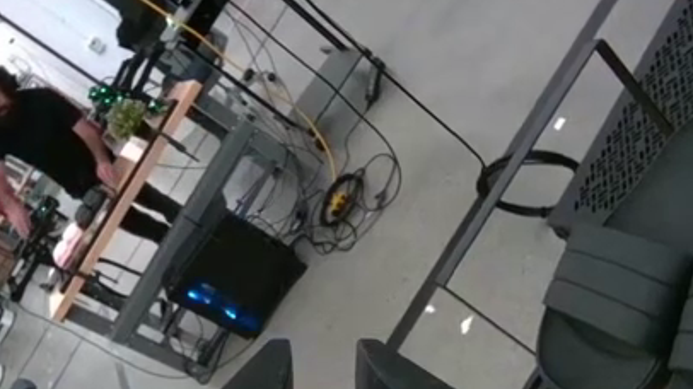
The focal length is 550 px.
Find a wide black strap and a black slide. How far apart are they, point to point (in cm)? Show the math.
Wide black strap: at (617, 289), depth ≈ 36.1 cm
Black slide: at (681, 220), depth ≈ 37.2 cm
Offset in the image plane ≈ 6.9 cm
Depth offset = 37.2 − 36.1 = 1.1 cm
Straight-line distance = √(offset in the image plane² + depth offset²) = √(6.9² + 1.1²) = 7.0 cm
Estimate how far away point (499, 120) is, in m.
2.071
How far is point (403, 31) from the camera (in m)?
3.011
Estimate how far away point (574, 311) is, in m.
0.389
